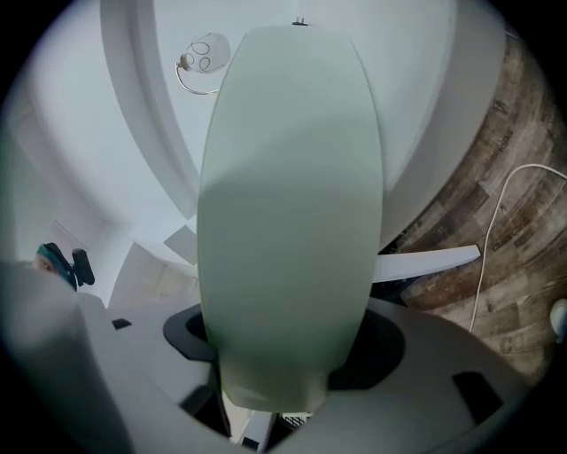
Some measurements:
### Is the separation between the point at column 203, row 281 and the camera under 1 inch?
no

